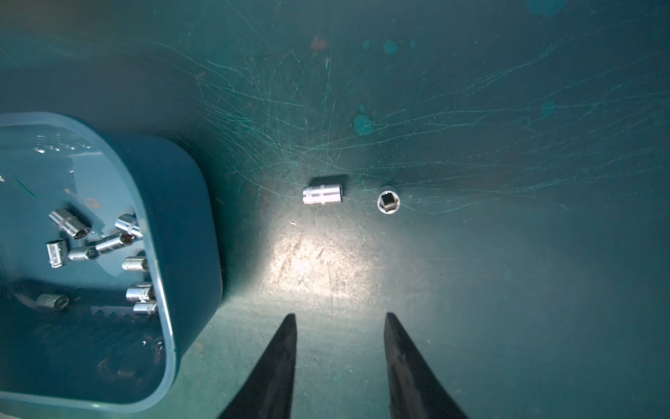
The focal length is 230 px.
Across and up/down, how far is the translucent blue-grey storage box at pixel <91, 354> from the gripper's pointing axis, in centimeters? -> 19.1 cm left and 9.0 cm down
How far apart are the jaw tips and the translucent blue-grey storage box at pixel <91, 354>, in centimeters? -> Around 21.7 cm
